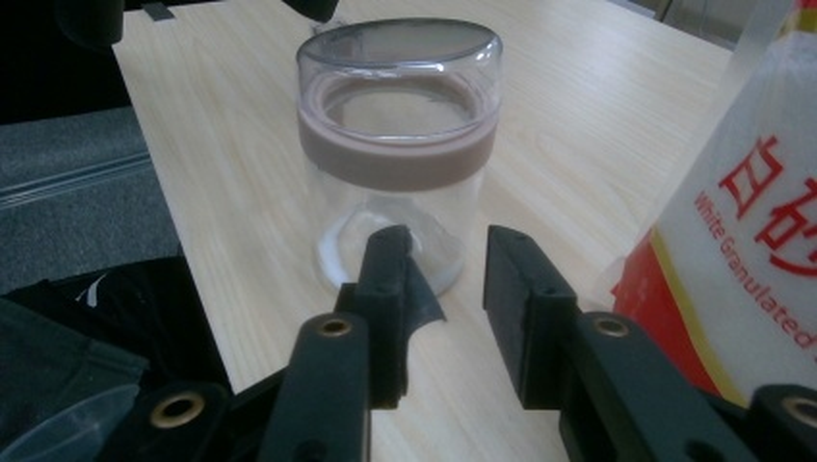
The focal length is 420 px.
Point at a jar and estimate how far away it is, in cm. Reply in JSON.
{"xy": [397, 145], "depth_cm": 13.9}
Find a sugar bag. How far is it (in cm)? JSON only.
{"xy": [752, 231], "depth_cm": 11.5}
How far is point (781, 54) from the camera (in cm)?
11.9
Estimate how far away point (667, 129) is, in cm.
33.9
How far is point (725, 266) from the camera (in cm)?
12.2
